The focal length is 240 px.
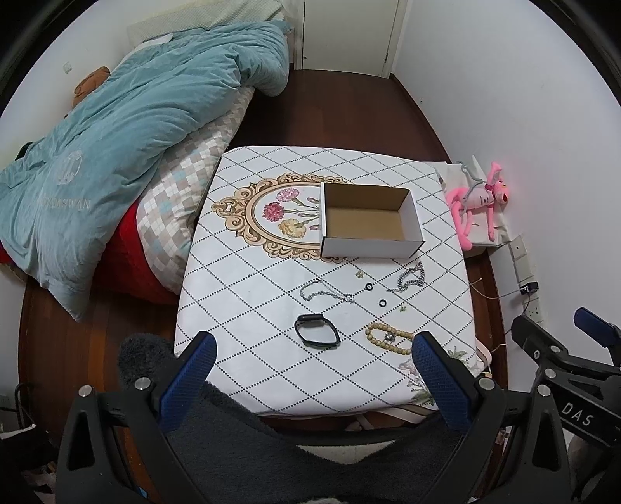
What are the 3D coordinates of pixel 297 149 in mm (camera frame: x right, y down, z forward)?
(-38, -289, 550)

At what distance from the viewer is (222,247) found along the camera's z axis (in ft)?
1.402

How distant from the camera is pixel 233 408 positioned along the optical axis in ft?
0.952

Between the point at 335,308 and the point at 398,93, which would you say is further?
the point at 398,93

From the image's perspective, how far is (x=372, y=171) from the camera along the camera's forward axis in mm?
529

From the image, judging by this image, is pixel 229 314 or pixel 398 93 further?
pixel 398 93

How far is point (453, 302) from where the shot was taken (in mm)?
406

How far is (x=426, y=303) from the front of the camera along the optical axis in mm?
404

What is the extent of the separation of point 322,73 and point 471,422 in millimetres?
2434

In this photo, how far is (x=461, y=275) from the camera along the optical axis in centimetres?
42.9

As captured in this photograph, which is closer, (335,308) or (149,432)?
(149,432)

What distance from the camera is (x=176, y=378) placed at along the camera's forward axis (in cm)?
7.0

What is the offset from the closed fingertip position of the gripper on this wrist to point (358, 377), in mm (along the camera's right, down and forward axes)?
(73, 149, 216)

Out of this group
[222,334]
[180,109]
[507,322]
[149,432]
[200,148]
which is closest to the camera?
[149,432]

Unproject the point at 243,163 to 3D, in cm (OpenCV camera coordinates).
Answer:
(-16.6, -24.1, 52.1)

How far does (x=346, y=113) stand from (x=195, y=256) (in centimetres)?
146.2

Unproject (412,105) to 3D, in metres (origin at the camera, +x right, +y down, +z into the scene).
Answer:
(0.785, -1.245, 1.451)

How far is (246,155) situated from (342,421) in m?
0.836

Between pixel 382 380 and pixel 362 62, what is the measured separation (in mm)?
2472

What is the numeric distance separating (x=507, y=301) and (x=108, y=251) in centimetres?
134.6

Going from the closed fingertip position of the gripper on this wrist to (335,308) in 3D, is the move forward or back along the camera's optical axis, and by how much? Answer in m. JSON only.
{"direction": "forward", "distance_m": 0.263}

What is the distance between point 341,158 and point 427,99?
1348 millimetres

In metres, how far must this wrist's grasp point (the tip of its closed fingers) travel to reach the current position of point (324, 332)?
0.258

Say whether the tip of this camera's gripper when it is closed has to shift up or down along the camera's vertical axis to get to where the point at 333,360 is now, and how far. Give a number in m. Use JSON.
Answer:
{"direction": "down", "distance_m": 0.120}

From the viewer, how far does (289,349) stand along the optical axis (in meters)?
0.361

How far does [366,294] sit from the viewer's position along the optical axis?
40.6 centimetres

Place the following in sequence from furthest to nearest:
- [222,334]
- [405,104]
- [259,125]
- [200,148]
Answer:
[405,104] > [259,125] > [200,148] > [222,334]
